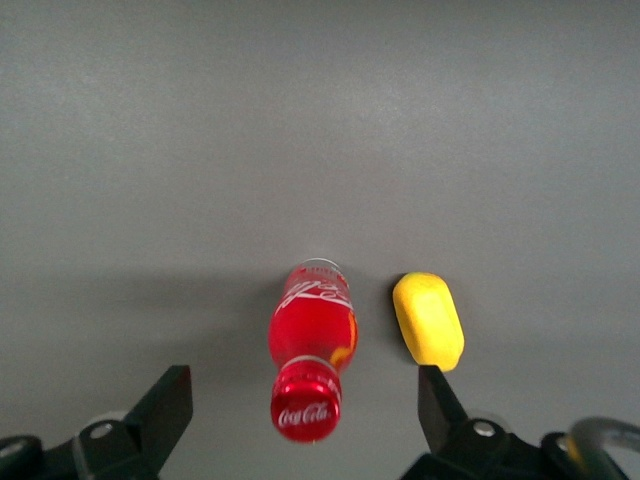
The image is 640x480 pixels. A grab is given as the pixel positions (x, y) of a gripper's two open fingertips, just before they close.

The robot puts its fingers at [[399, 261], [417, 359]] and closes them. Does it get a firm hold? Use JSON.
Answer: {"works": true}

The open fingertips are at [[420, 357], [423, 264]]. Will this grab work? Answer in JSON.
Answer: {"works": true}

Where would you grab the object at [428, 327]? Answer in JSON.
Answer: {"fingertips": [[387, 330], [461, 304]]}

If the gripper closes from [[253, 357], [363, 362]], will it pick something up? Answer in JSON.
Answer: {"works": true}

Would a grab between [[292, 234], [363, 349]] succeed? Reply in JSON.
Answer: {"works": false, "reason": "slips"}

